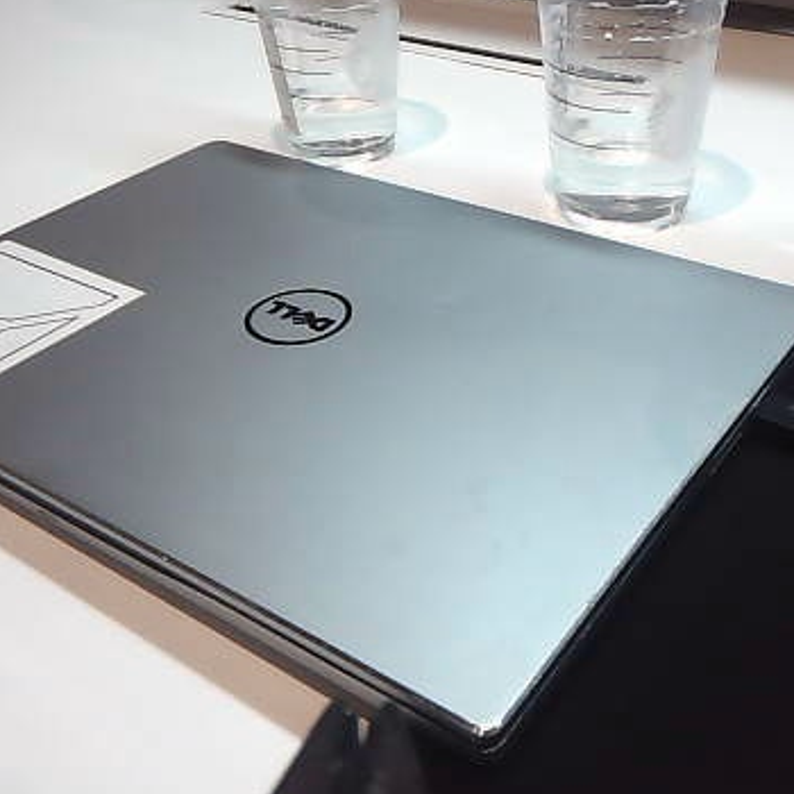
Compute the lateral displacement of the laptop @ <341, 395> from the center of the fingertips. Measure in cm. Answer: left by 3.6 centimetres
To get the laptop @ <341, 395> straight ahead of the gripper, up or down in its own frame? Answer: down
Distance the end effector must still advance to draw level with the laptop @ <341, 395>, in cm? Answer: approximately 21.7 centimetres
